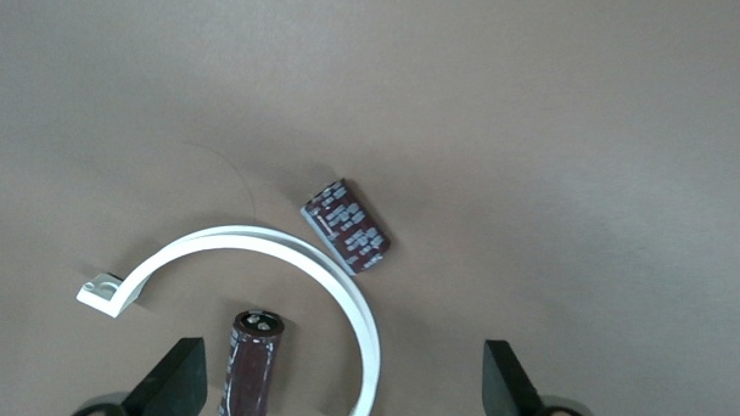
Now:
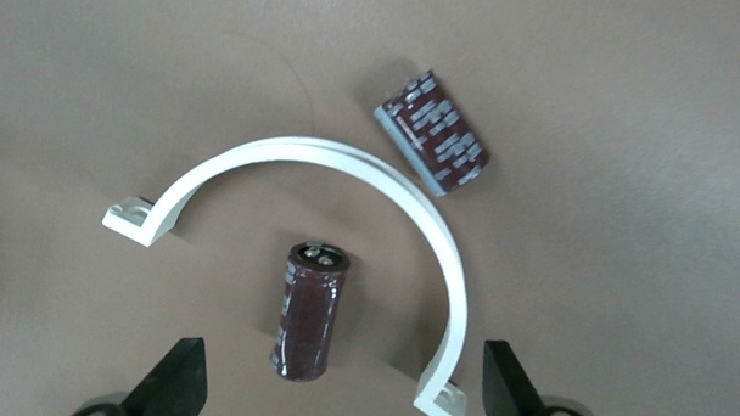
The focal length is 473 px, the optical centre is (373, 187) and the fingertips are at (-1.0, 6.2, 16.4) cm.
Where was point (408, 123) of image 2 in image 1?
[325, 220]
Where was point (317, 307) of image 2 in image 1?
[256, 365]
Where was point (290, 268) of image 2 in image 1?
[234, 333]
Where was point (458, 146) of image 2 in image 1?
[363, 239]
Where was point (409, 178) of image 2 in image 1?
[331, 259]
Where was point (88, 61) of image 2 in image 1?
[69, 163]
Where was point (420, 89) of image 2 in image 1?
[333, 196]
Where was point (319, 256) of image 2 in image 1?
[258, 322]
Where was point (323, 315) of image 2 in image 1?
[261, 372]
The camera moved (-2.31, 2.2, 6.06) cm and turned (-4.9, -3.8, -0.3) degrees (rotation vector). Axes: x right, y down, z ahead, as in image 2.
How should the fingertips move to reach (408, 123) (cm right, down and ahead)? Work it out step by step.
Match in image 1: (325, 220)
Lens distortion: small
Corrected for the turn = (325, 220) rotated by (4.9, 3.8, 0.3) degrees = (357, 179)
Parallax in y = 179 - 123 = 56 px
Pixels from centre = 179 - 187 = -8 px
Depth = (focal length * move down - pixels from centre * move ahead) / parallax = (473 * 2.2 - (-8) * 6.06) / 56 = (1040.6 - (-48.48)) / 56 = 1089.08 / 56 = 19.4 cm
Right of the camera = (x - centre x) * depth / focal length = (408 - 373) * 19.4 / 473 = 1.4 cm
Down from the camera = (y - centre y) * depth / focal length = (123 - 187) * 19.4 / 473 = -2.6 cm
From the fingertips = (right, down, depth) - fingertips = (1.4, -2.6, 19.4) - (-1.0, 6.2, 16.4) = (2.4, -8.8, 3.0) cm
Would closing now pinch that exact spot? no
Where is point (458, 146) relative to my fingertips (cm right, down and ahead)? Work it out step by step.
Match in image 1: (363, 239)
Lens distortion: small
Corrected for the turn = (363, 239) rotated by (4.9, 3.8, 0.3) degrees = (394, 198)
Parallax in x = 394 - 458 = -64 px
Pixels from centre = 394 - 373 = 21 px
Depth = (focal length * move right - pixels from centre * move ahead) / parallax = (473 * (-2.31) - 21 * 6.06) / (-64) = (-1092.63 - 127.26) / (-64) = -1219.89 / (-64) = 19.1 cm
Right of the camera = (x - centre x) * depth / focal length = (458 - 373) * 19.1 / 473 = 3.4 cm
Down from the camera = (y - centre y) * depth / focal length = (146 - 187) * 19.1 / 473 = -1.7 cm
From the fingertips = (right, down, depth) - fingertips = (3.4, -1.7, 19.1) - (-1.0, 6.2, 16.4) = (4.4, -7.9, 2.7) cm
Would closing now pinch that exact spot? no
